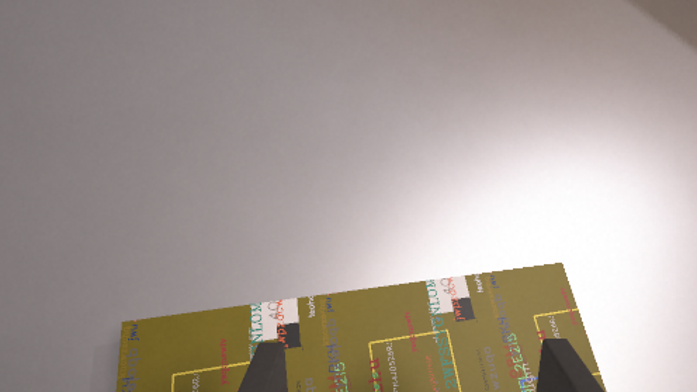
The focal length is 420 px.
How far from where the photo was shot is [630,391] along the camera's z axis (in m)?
0.203

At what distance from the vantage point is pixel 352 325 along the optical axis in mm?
191

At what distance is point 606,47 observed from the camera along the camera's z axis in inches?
12.09

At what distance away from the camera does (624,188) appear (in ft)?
0.834

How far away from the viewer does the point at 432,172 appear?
25.0cm

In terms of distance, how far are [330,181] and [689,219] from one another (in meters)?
0.228

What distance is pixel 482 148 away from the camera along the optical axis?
0.853 ft

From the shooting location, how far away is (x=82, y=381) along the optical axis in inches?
7.66

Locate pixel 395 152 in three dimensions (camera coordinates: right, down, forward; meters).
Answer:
(0.030, -0.027, 0.254)

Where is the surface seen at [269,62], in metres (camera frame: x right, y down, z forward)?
(-0.050, -0.086, 0.277)

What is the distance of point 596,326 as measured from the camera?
216 millimetres

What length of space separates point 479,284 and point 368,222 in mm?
69

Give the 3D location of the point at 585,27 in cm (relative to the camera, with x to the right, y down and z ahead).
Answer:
(18.8, -13.3, 31.4)

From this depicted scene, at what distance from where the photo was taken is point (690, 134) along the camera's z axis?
10.90 inches

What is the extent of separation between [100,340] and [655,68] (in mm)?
398
